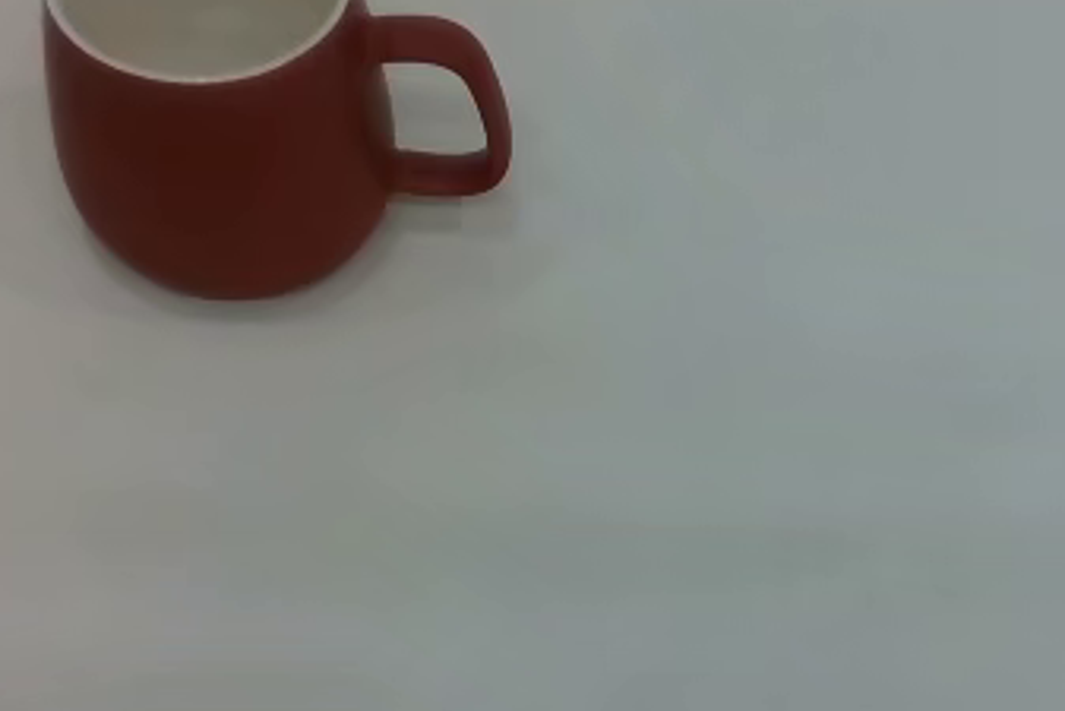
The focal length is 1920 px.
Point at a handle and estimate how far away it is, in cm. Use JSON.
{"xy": [402, 39], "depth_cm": 56.2}
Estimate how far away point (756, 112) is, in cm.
63.8
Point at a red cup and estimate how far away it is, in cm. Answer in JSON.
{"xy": [213, 42], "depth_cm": 57.0}
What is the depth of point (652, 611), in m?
0.537
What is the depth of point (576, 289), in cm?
59.2
